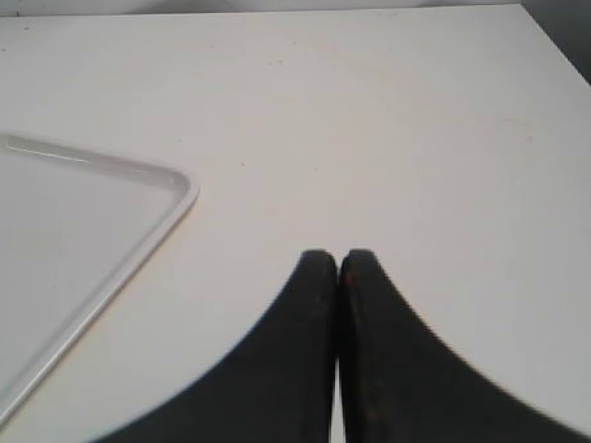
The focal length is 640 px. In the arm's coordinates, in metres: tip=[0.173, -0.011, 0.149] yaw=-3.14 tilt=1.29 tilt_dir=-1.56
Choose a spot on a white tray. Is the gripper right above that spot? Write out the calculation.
White tray: pixel (33, 229)
Where the gripper would land: below the picture
Error right in the picture ≈ -0.183 m
Error up in the picture ≈ 0.218 m
Picture right, in the arm's axes = (cos(yaw), sin(yaw)) = (cos(-3.14), sin(-3.14)) = (-1.000, -0.002)
Picture up, in the arm's axes = (-sin(yaw), cos(yaw)) = (0.002, -1.000)
Move = error right × picture right + error up × picture up = -0.183 × (-1.000, -0.002) + 0.218 × (0.002, -1.000) = (0.183, -0.218) m
Target = tip + move = (0.173, -0.011) + (0.183, -0.218) = (0.356, -0.229) m
Distance to move = √(0.183² + (-0.218)²) = 0.285 m
Lined up (within 0.02 m)? 0.285 ≥ 0.02, so no
